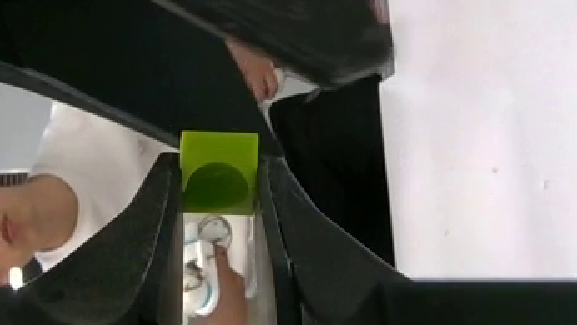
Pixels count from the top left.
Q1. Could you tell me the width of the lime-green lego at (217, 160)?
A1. 0.6 inches

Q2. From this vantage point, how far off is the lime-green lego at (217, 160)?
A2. 5.2 inches

